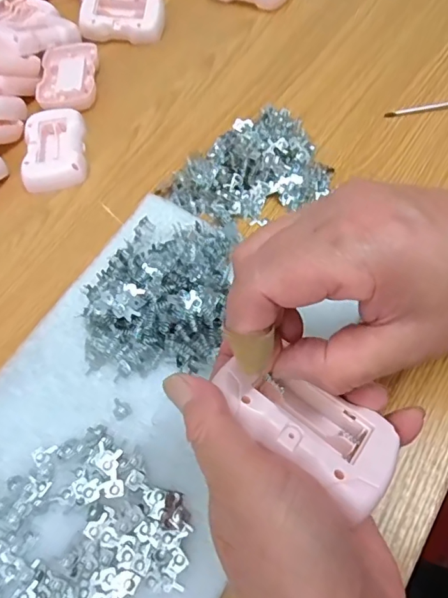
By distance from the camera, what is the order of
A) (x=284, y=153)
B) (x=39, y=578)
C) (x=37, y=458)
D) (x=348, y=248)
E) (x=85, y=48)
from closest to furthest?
(x=348, y=248) → (x=39, y=578) → (x=37, y=458) → (x=284, y=153) → (x=85, y=48)

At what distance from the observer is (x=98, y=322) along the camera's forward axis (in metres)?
0.300

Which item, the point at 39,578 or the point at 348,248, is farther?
the point at 39,578

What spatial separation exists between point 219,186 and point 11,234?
172 mm

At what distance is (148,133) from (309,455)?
0.331m

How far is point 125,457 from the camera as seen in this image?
0.270 meters

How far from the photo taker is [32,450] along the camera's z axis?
0.913ft

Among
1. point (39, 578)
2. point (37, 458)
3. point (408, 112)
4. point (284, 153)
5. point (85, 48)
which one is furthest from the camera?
point (85, 48)

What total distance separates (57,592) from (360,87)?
456 millimetres

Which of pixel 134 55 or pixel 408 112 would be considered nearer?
pixel 408 112

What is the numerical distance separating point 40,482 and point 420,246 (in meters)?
0.238

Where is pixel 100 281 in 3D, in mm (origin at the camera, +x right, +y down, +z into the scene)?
(-86, -12, 325)

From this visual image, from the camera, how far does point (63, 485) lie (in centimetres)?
26.6

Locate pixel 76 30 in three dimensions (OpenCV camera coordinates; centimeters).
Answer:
(-15.4, -28.1, 49.1)

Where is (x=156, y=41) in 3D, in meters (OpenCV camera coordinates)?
(-0.072, -0.271, 0.493)

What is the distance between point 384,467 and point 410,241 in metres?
0.099

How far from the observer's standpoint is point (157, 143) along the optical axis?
41.6 centimetres

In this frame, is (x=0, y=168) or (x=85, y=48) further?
(x=85, y=48)

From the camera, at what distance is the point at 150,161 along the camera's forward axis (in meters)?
0.405

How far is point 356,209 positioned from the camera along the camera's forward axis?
0.548 feet

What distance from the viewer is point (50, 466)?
0.893 ft

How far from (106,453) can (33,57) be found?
15.66 inches

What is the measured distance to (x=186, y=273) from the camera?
0.992ft
